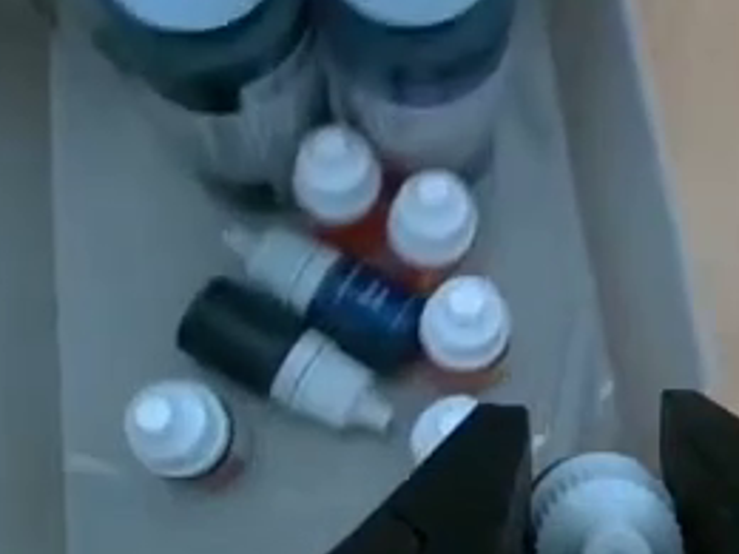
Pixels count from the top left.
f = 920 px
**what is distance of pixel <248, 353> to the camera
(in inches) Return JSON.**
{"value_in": 7.8}

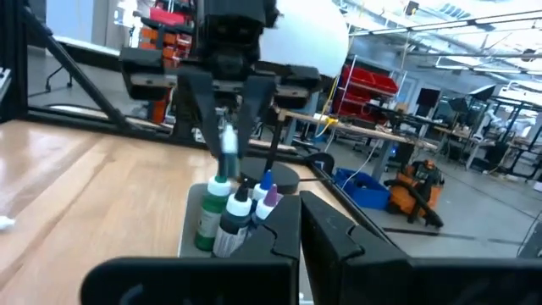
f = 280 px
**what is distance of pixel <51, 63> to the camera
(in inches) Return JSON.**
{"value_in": 150.0}

